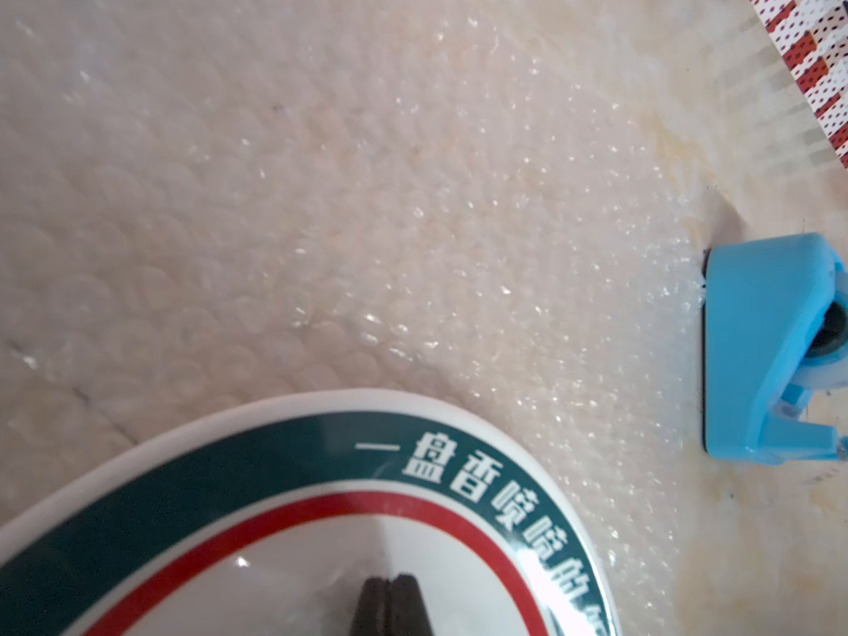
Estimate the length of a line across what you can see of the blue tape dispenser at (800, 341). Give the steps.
Actual span ≈ 9.4 cm
Edges: (800, 234), (801, 460)
Span in the image = √((801 - 800)² + (460 - 234)²) = 226 px
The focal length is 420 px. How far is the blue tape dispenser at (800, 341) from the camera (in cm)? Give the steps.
Depth = focal length × actual span / span in the image = 420 × 9.4 / 226 = 17.5 cm
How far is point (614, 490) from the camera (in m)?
0.150
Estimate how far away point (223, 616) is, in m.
0.079
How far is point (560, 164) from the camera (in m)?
0.144
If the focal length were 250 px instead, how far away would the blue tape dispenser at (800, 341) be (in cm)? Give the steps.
Depth = focal length × actual span / span in the image = 250 × 9.4 / 226 = 10.4 cm
